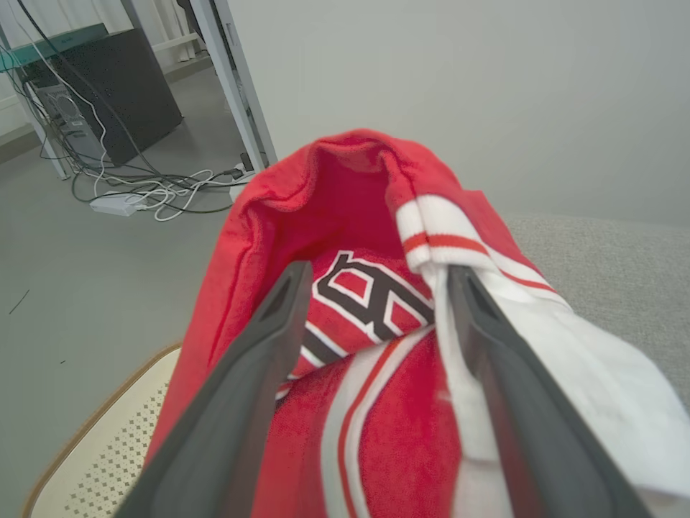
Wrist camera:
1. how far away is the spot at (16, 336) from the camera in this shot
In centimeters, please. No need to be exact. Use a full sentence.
From the viewpoint of this photo, the spot at (16, 336) is 113 cm away.
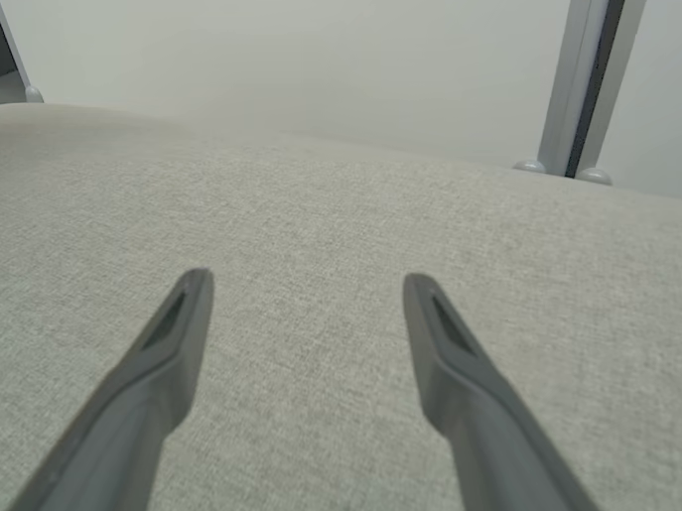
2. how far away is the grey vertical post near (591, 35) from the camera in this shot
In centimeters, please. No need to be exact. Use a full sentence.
From the viewpoint of this photo, the grey vertical post near (591, 35) is 50 cm away.
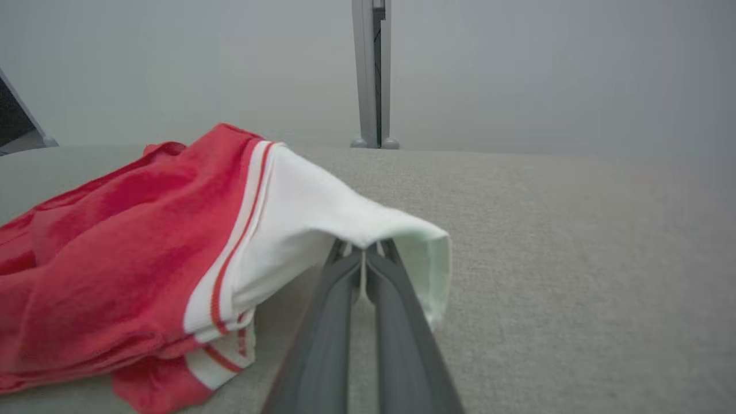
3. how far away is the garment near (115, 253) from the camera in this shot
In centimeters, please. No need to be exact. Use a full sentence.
From the viewpoint of this photo, the garment near (115, 253) is 11 cm away.
